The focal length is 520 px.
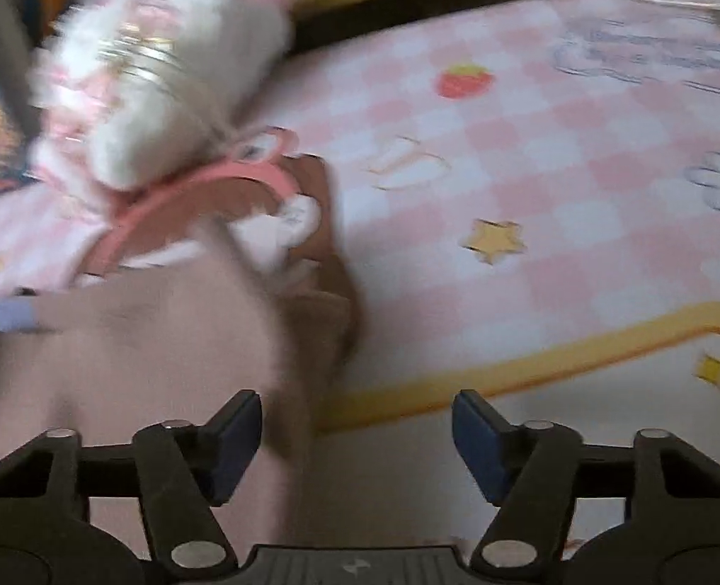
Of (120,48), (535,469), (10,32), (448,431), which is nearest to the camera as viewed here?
(535,469)

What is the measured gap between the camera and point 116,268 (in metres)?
0.31

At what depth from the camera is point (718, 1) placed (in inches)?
11.57

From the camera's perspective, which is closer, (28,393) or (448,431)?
(448,431)

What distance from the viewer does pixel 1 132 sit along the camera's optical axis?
399 millimetres

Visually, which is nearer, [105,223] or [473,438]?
[473,438]

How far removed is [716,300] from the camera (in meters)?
0.18

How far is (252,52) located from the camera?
34.5 centimetres

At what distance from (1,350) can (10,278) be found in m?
0.13

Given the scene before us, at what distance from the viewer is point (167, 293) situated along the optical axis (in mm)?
212

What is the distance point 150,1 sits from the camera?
0.30 m

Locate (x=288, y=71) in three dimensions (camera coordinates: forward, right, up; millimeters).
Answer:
(396, -57, 177)

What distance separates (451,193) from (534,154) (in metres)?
0.05

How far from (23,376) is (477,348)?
0.22 m

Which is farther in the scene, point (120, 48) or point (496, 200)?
point (120, 48)

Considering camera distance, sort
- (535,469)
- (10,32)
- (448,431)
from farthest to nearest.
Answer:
(10,32) > (448,431) > (535,469)

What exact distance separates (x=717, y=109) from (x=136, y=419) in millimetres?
331

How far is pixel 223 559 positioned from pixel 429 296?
6.99 inches

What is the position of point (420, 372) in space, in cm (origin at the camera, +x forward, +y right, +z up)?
(20.4, 2.3, -3.1)

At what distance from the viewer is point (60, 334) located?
0.24 metres

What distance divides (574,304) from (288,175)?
0.603 ft

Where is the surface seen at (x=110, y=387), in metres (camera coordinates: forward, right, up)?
(0.205, -0.106, -0.041)

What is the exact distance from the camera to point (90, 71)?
30.9cm
